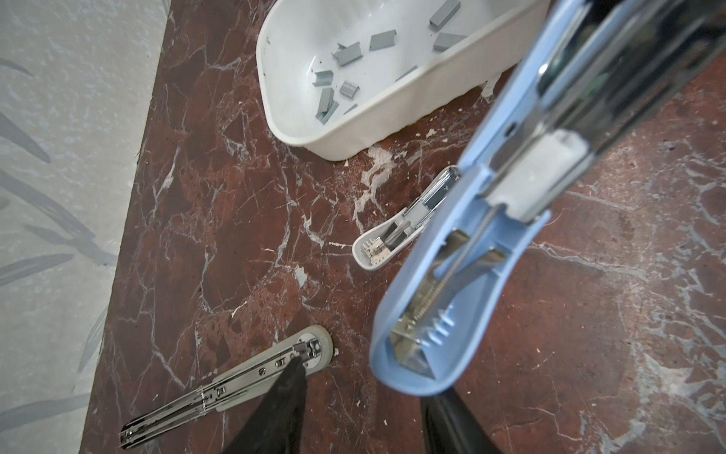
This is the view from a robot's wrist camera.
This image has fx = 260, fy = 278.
Project the fingertip-to-staples vector onto the approach axis: how long is it? (Unit: cm) -> 26.7 cm
How far into the scene is the white oval plastic tub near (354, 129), counting from the camera? (Unit: cm) -> 20.9 cm
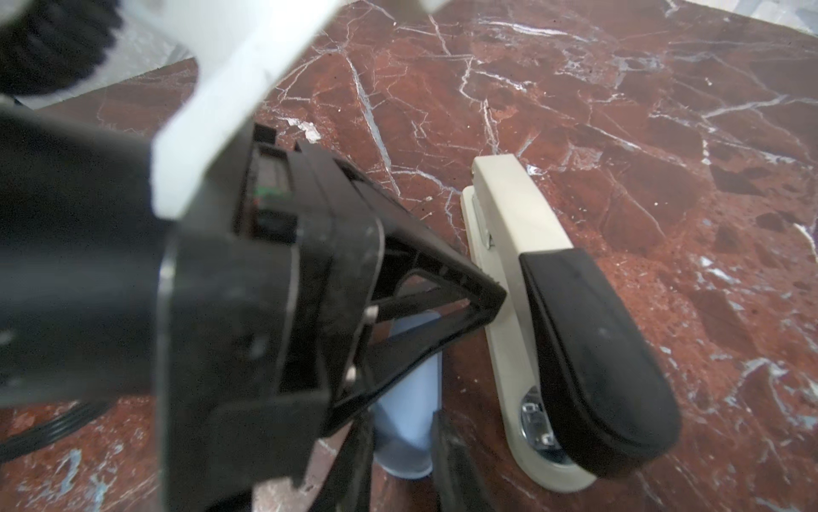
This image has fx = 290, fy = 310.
Project the fingertip-to-black handle near (531, 274) vector onto the approach axis: how long is it? (Unit: cm) -> 2.9 cm
How far into the scene is the small light-blue stapler near (411, 411), counting from the camera? (Unit: cm) -> 10.6 cm
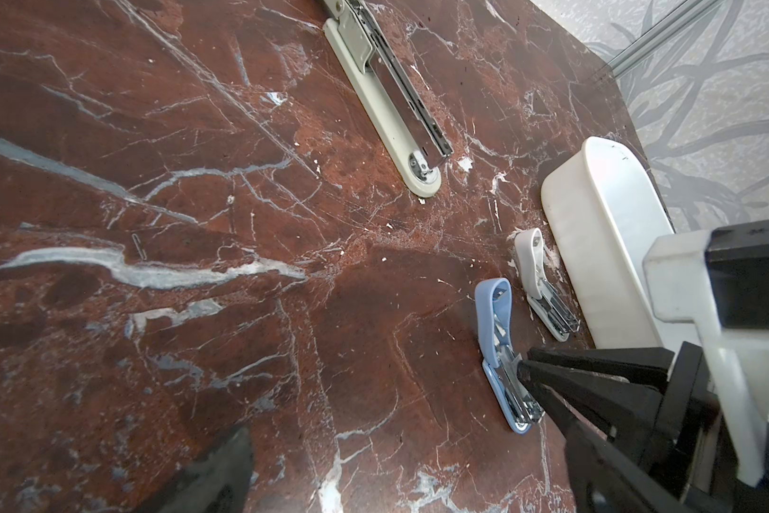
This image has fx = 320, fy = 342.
Project the fingertip-to-long cream stapler near (387, 105) vector onto the approach axis: how long is it? (Unit: cm) -> 22.0 cm
